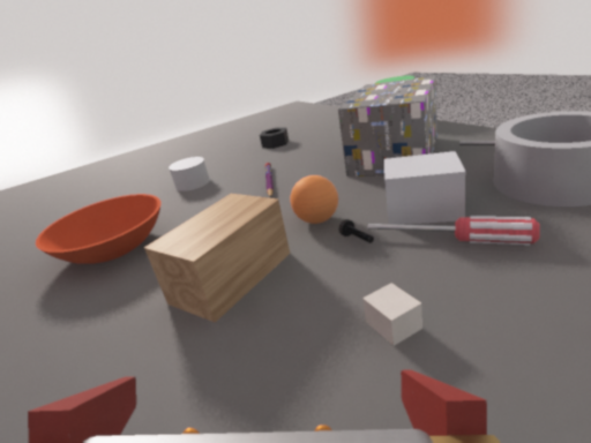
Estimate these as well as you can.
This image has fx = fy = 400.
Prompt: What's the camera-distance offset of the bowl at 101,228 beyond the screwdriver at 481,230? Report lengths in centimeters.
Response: Subtracting the depth of the screwdriver at 481,230 from that of the bowl at 101,228 gives 13.7 centimeters.

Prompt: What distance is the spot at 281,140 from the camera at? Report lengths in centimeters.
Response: The picture puts the spot at 281,140 at a depth of 59.7 centimeters.

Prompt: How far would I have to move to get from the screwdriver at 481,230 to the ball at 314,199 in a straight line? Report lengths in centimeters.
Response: The distance of the screwdriver at 481,230 from the ball at 314,199 is about 13.0 centimeters.

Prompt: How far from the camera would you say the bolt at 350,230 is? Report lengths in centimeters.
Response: In camera coordinates, the bolt at 350,230 has a depth of 32.5 centimeters.

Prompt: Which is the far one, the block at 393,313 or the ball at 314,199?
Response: Ranking the block at 393,313 and the ball at 314,199 by depth, the farther comes out as the ball.

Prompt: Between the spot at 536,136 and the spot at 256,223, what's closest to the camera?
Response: Of the spot at 536,136 and the spot at 256,223, the camera is closer to the spot at 256,223.

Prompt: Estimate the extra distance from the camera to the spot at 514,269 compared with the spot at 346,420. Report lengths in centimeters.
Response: The front-to-back separation from the spot at 346,420 back to the spot at 514,269 is 7.3 centimeters.

